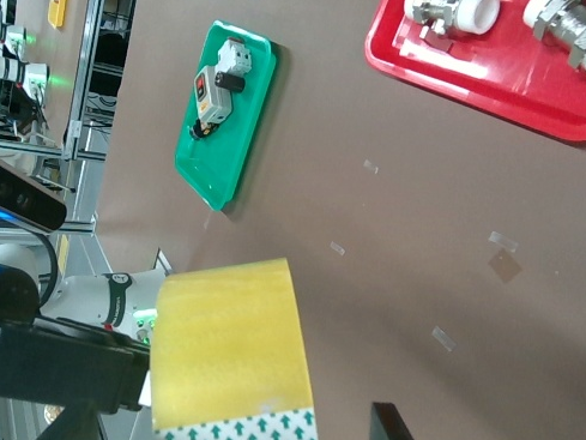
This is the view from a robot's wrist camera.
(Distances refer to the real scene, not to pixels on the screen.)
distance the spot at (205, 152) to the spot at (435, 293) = 621 mm
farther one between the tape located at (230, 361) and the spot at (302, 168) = the spot at (302, 168)
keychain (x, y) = no keychain visible
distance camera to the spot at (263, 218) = 838 mm
